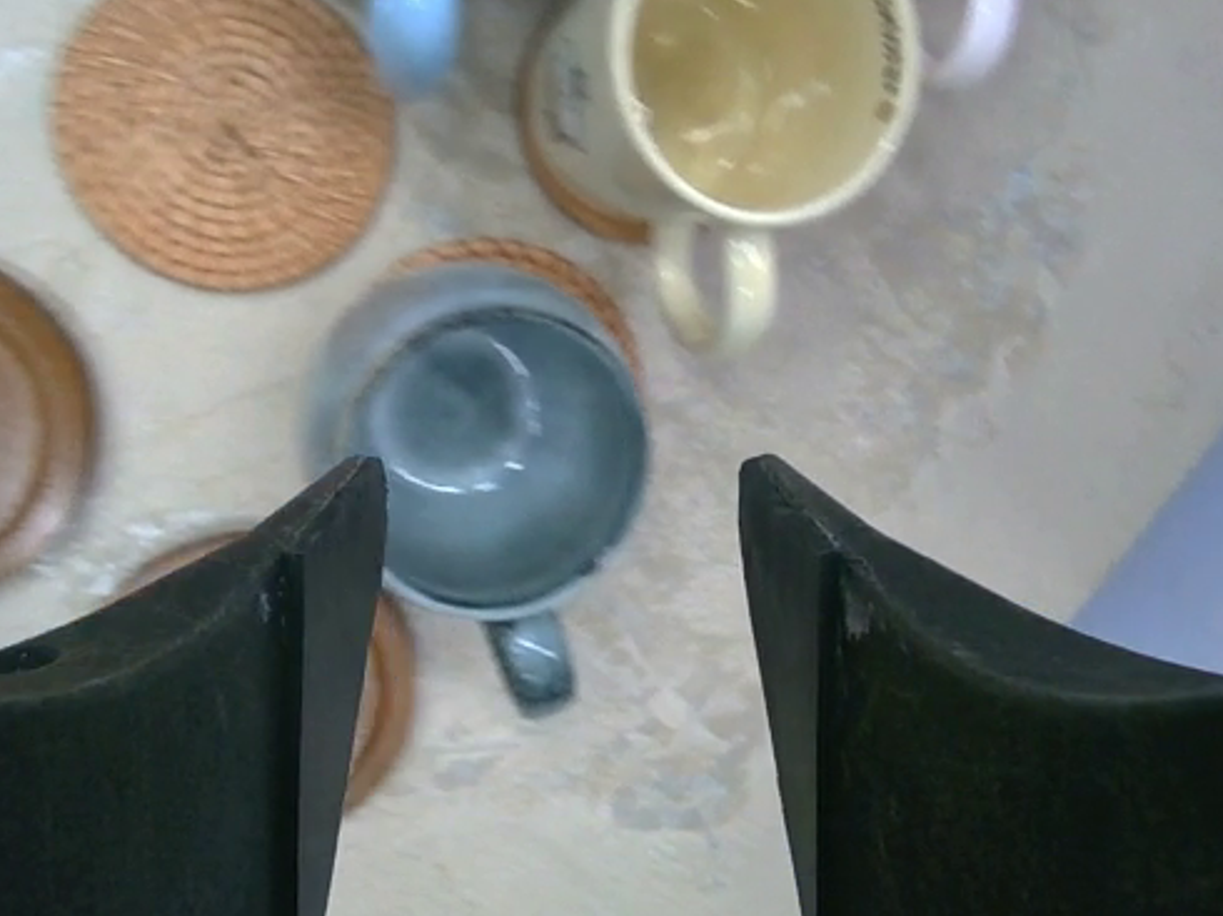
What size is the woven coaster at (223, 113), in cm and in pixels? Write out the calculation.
Real size ≈ 10.1 cm
Edges: (99, 2), (346, 249)
Size in the image = √((346 - 99)² + (249 - 2)²) = 349 px
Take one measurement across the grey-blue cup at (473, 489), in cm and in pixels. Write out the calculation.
Real size ≈ 8.3 cm
Edges: (388, 582), (613, 338)
Size in the image = √((613 - 388)² + (582 - 338)²) = 332 px
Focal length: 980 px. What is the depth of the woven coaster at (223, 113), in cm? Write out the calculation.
Depth = focal length · real size / size in the image = 980 · 10.1 / 349 = 28.4 cm
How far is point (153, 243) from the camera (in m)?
0.298
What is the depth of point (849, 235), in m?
0.363
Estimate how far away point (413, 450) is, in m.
0.317
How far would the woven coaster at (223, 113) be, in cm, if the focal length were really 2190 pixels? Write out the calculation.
Depth = focal length · real size / size in the image = 2190 · 10.1 / 349 = 63.4 cm
